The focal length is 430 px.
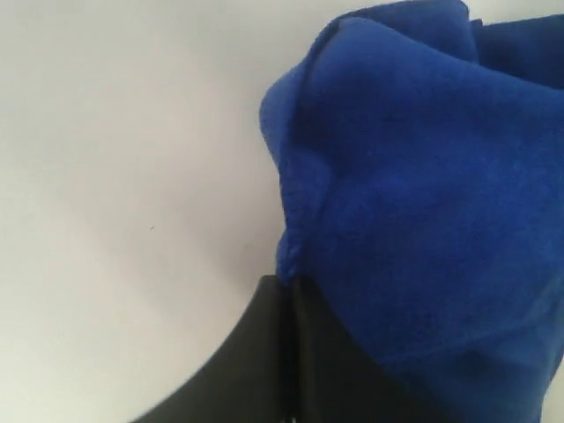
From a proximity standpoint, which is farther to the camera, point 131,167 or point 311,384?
point 131,167

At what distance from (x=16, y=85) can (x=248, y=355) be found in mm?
185

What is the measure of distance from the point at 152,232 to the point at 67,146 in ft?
0.18

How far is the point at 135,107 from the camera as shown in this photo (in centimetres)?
21.0

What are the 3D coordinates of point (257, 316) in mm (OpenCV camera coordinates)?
(-5, 26, 92)

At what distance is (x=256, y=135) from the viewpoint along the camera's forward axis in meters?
0.22

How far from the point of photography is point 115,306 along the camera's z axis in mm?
200

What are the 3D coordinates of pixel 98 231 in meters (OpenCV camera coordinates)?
(-0.084, 0.018, 0.202)

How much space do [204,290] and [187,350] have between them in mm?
28

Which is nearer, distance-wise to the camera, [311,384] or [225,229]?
[311,384]

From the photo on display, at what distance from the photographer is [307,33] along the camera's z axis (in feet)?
0.76

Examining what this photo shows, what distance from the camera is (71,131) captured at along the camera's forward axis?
203 mm

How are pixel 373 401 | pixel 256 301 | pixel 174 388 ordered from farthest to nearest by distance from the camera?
1. pixel 174 388
2. pixel 256 301
3. pixel 373 401

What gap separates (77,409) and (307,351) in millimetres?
160

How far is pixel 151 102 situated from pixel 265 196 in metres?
0.07

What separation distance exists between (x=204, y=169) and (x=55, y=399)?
12.0cm

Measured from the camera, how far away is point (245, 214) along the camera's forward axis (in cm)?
21.4

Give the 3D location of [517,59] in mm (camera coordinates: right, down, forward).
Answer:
(115, -64, 213)

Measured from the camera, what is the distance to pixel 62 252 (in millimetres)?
198

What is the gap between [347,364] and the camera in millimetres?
75

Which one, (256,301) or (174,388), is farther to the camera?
(174,388)

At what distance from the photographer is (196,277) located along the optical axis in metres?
0.21

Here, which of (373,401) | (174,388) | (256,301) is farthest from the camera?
(174,388)
